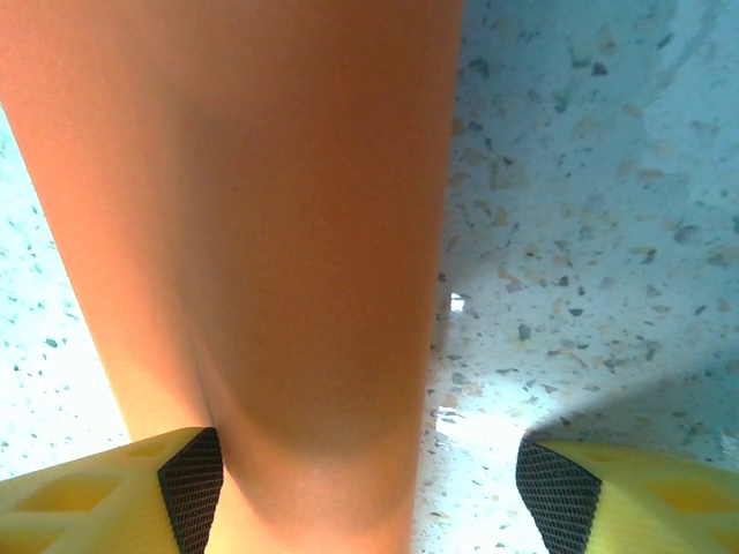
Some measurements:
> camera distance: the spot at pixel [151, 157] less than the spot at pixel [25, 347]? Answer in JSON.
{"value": true}
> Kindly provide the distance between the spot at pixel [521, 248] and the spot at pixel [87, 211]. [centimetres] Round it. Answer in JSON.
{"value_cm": 8}
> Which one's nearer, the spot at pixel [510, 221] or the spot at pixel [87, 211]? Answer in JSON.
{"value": "spot at pixel [510, 221]"}
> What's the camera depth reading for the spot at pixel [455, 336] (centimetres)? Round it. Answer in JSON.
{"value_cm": 8}
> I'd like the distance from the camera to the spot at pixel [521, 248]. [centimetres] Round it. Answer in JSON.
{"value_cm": 7}
